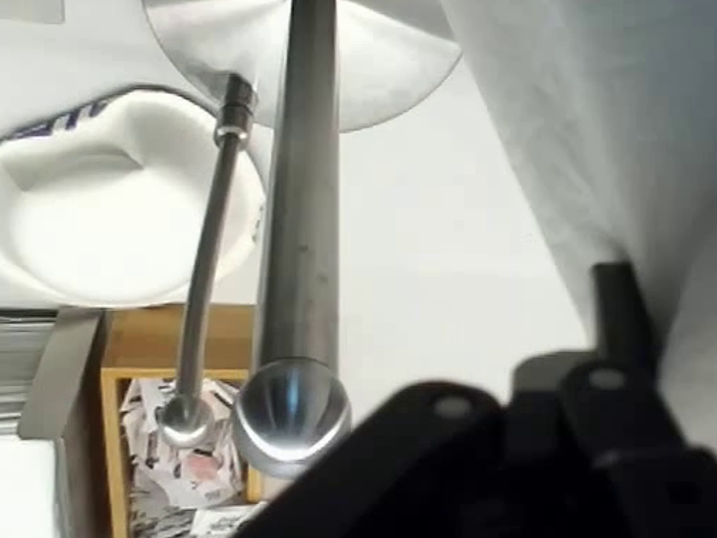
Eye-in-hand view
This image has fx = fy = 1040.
What is the direct line distance between the point at x=243, y=31 and the stand at x=304, y=135? 0.178 m
camera to the stand at x=304, y=135 distance pls 0.385 m
For the point at x=281, y=199 and the point at x=628, y=81, how much farther from the camera is the first? 0.216 m
Distance of the point at x=310, y=304 from the lens? 0.305 m
